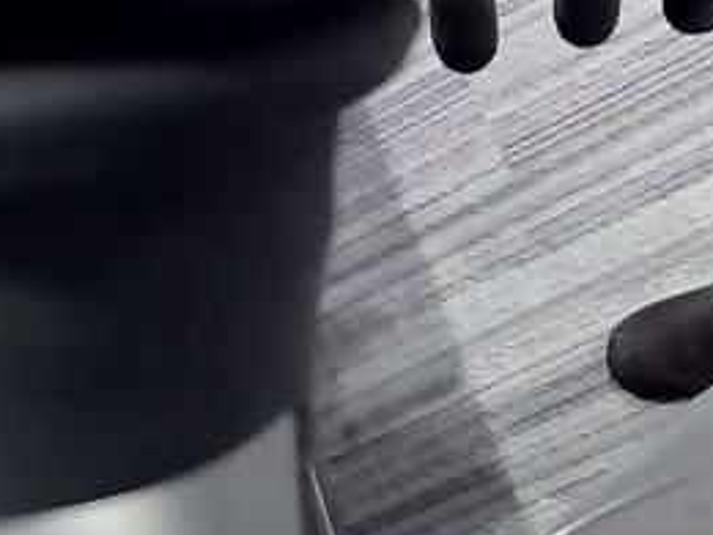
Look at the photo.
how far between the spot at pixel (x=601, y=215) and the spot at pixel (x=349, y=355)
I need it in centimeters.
22.3 centimeters

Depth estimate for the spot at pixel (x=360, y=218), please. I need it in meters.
0.673 meters

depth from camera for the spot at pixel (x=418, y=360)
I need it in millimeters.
643 millimeters

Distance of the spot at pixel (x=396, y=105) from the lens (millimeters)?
669 millimeters

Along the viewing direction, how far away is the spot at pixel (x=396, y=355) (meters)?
0.650 meters

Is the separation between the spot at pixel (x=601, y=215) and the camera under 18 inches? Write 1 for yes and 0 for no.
0

